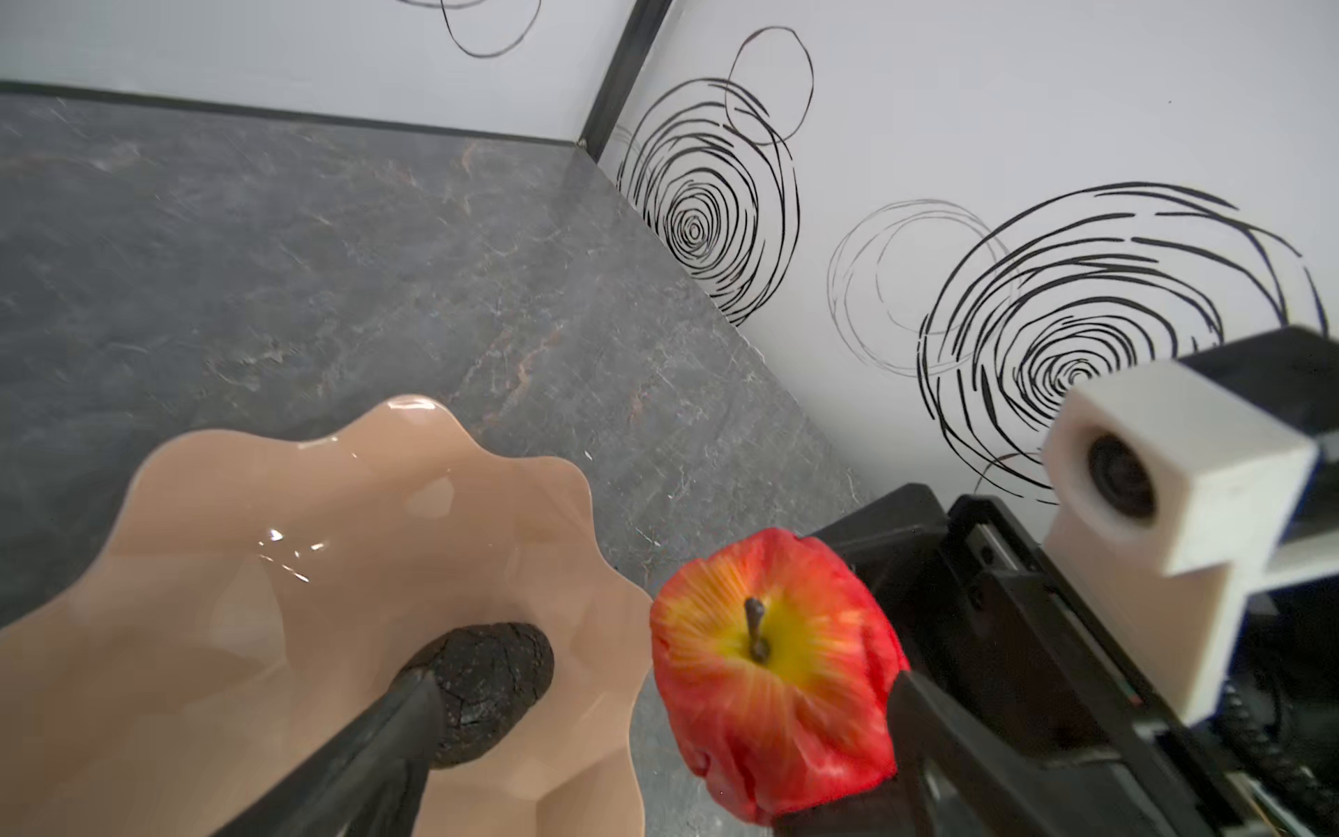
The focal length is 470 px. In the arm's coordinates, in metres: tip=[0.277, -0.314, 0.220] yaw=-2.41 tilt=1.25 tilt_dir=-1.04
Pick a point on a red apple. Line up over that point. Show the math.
Red apple: at (778, 658)
Going straight down, the gripper lands at: (447, 799)
Offset right in the picture: about 0.031 m
Offset up in the picture: about 0.010 m
Picture right, in the arm's axes = (cos(yaw), sin(yaw)) = (cos(-2.41), sin(-2.41)) = (-0.744, -0.668)
Picture up, in the arm's axes = (-sin(yaw), cos(yaw)) = (0.668, -0.744)
Move = offset right * picture right + offset up * picture up = 0.031 * (-0.744, -0.668) + 0.010 * (0.668, -0.744) = (-0.016, -0.028) m
Goal = tip + move = (0.277, -0.314) + (-0.016, -0.028) = (0.261, -0.342) m
Length of the move = sqrt((-0.016)^2 + (-0.028)^2) = 0.032 m
Lined up before moving (within 0.02 m)? 0.032 >= 0.02, so no
